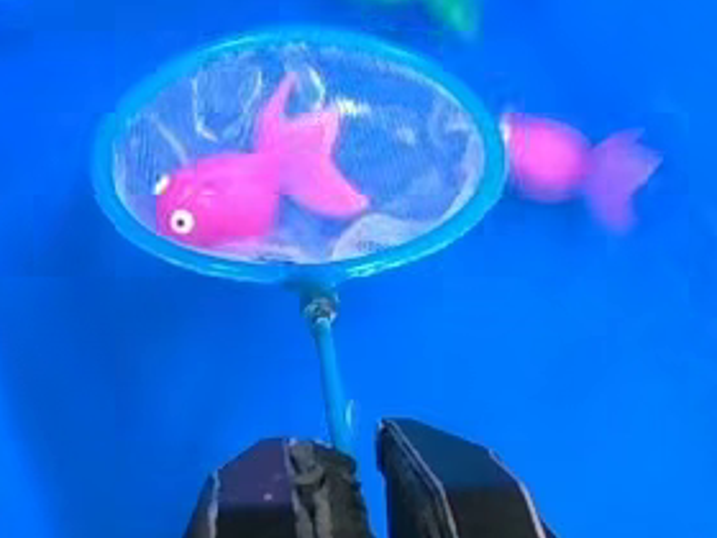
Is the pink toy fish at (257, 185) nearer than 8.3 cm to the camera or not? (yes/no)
no
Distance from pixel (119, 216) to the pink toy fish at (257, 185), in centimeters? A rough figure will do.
3 cm
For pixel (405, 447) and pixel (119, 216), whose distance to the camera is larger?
pixel (119, 216)
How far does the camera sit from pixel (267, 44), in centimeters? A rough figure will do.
20 cm
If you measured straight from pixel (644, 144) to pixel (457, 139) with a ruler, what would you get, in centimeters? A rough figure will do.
7 cm
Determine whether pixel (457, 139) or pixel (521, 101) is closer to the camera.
pixel (457, 139)
